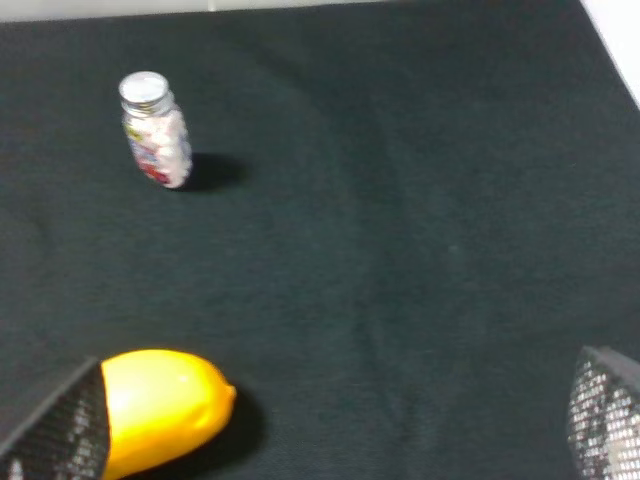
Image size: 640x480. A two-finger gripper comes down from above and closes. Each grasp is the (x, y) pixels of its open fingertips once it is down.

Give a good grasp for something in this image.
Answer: [[110, 132], [196, 115]]

